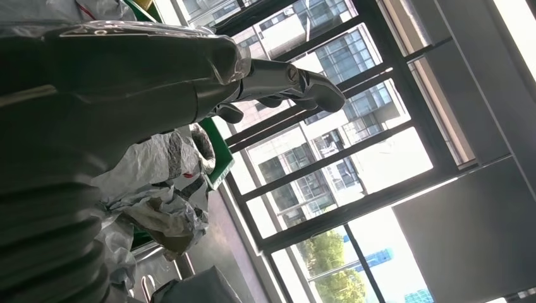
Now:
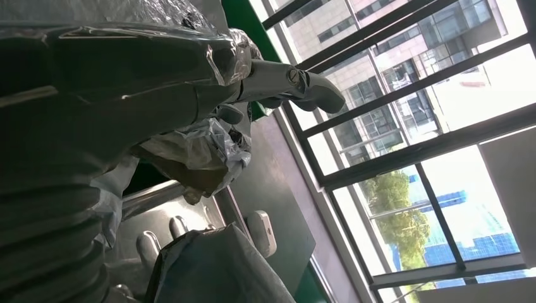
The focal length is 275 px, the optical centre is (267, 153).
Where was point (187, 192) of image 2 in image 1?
[166, 253]
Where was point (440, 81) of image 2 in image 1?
[359, 152]
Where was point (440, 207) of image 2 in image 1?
[369, 267]
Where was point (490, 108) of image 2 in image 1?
[398, 175]
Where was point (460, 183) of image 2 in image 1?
[384, 241]
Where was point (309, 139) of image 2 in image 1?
[248, 202]
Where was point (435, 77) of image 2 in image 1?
[354, 149]
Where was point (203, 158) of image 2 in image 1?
[179, 228]
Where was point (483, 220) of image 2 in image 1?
[405, 274]
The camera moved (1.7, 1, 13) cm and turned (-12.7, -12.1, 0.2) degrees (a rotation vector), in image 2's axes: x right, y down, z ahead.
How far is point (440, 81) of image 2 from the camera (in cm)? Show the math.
Same point in image 1: (359, 152)
Lens distortion: small
With the camera's turn undone = (359, 152) rotated by (12.7, 12.1, -0.2) degrees = (433, 86)
Shift in x = 433 − 440 = -7 px, too small to triangulate
Estimated depth ≈ 204.9 cm
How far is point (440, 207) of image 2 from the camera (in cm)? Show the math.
Same point in image 1: (369, 267)
Lens distortion: small
With the camera's turn undone = (369, 267) rotated by (12.7, 12.1, -0.2) degrees = (432, 208)
Shift in x = 432 − 440 = -8 px, too small to triangulate
Estimated depth ≈ 232.5 cm
